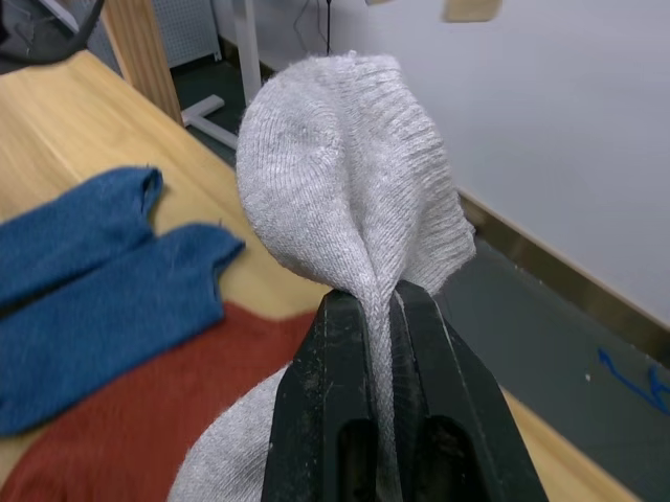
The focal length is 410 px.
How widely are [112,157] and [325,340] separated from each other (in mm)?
346

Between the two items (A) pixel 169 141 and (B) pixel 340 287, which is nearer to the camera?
(B) pixel 340 287

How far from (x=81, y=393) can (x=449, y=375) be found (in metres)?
0.235

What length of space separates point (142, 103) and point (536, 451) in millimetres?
432

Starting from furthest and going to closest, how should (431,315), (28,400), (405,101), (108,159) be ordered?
(108,159) > (28,400) > (405,101) > (431,315)

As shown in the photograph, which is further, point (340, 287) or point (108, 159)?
point (108, 159)

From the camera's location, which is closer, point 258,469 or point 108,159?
point 258,469

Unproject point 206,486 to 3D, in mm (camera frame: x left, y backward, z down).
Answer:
(27, -84, 50)

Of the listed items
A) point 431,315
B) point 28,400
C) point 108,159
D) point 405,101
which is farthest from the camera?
point 108,159

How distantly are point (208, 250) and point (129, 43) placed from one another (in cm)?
26.4

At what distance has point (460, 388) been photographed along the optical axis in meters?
0.062

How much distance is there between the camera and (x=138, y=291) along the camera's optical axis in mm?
266

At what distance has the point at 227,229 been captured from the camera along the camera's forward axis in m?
0.295

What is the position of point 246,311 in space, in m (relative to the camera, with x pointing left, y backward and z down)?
(0.057, -0.263, 0.040)

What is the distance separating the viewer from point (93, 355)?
0.238 m

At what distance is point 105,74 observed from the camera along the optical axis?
42.6 cm

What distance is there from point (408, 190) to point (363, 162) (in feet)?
0.046

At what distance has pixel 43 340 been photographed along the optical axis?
239mm

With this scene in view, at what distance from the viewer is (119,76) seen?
1.389 ft

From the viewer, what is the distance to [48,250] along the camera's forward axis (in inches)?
10.93

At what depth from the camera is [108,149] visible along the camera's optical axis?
0.352 metres

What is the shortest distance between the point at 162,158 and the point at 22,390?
7.93 inches

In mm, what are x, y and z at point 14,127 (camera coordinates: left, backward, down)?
(296, -370, -112)
